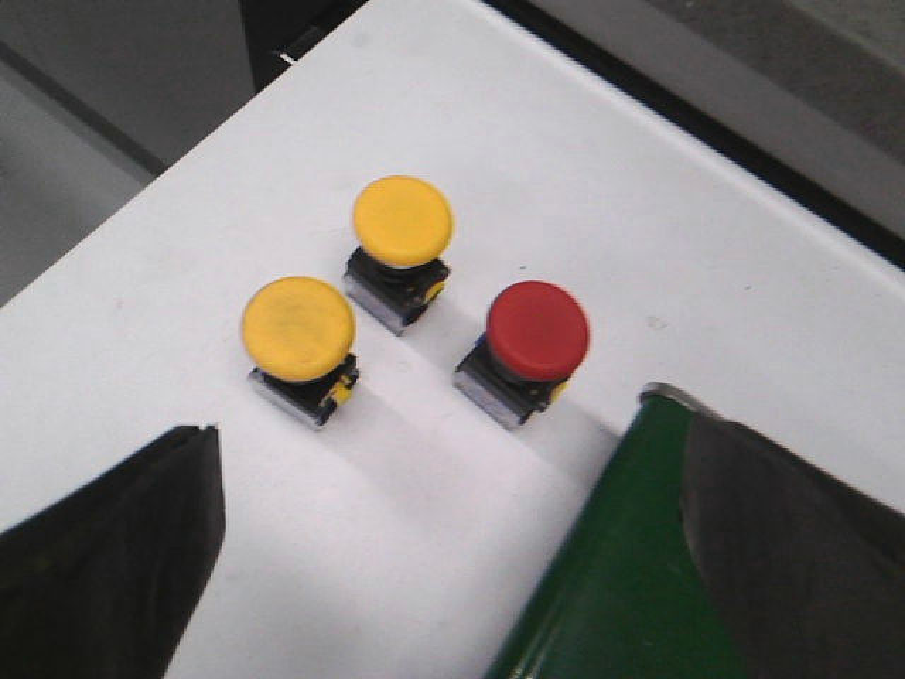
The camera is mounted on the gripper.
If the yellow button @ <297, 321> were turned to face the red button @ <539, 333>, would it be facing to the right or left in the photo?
right
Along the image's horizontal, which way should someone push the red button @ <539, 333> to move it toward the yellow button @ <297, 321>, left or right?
left
